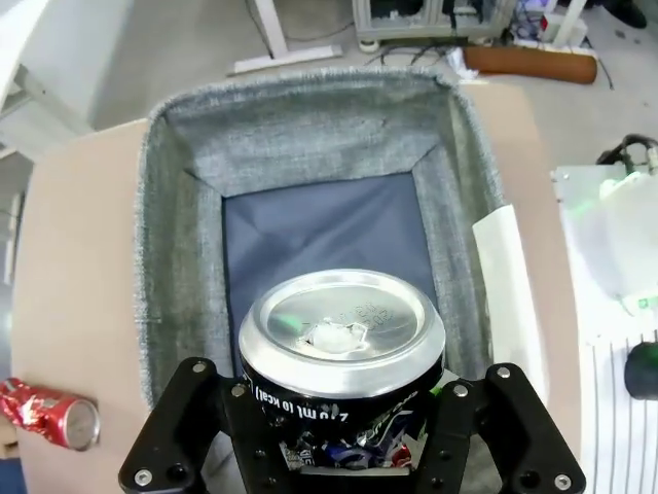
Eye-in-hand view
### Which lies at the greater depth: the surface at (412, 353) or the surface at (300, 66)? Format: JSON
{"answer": "surface at (300, 66)"}

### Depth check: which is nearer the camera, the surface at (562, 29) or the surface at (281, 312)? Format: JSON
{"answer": "surface at (281, 312)"}

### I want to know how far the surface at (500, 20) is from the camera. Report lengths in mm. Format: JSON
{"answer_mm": 929}

